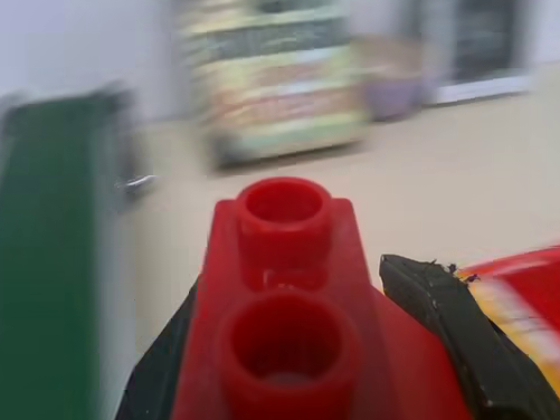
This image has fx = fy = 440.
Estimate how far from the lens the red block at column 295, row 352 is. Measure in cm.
6.3 cm
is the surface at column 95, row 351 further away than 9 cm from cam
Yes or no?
yes
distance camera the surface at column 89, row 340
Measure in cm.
21.3 cm
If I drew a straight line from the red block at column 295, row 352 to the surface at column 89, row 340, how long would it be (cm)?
18.4 cm
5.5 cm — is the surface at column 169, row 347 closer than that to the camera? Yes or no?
no
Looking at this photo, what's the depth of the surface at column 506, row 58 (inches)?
22.8 in
